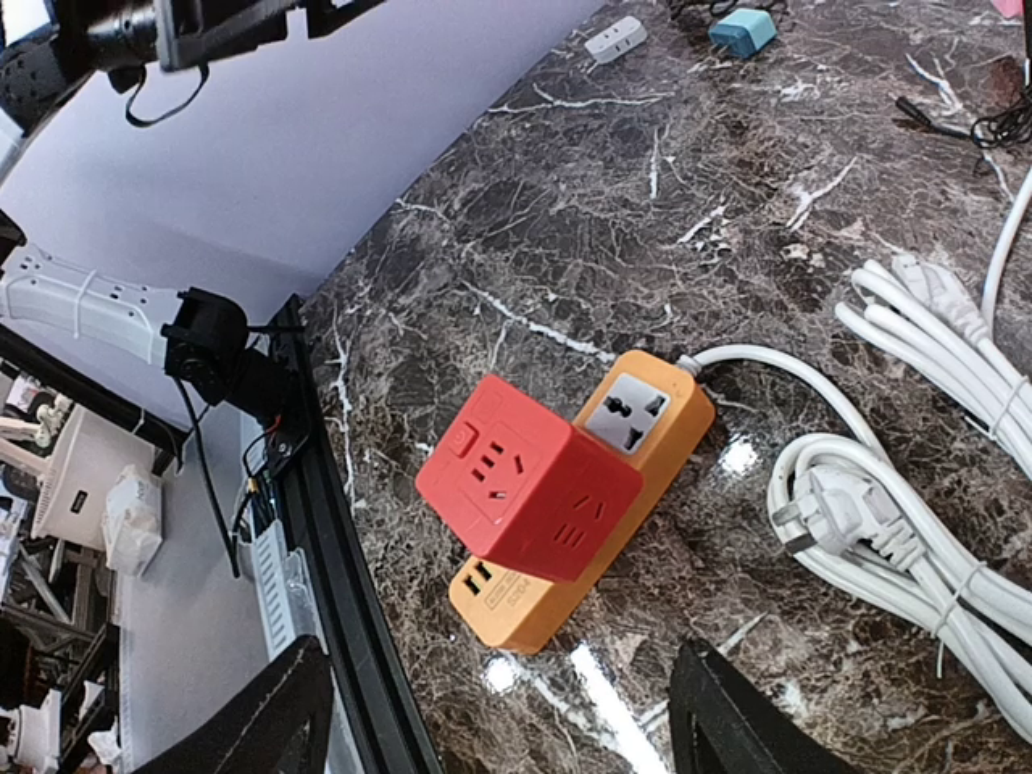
In the picture, would the teal charger be moved right or left to get to the orange socket strip? left
I need to know whether the red plug is too wide for fingers that open to 3 cm. Is it? Write 1 for yes and 0 for no. 1
Which way must the teal charger move to reach the red plug, left or right? left
Answer up or down. In the frame, which way is the orange socket strip from the teal charger? down
vertically in the picture, does the red plug go down or up to reach the orange socket strip? down
Taking the red plug as the reference, is the teal charger closer or farther from the camera's point of view? farther
Is the teal charger positioned nearer to the camera than the orange socket strip, or farther away from it? Answer with closer or farther. farther
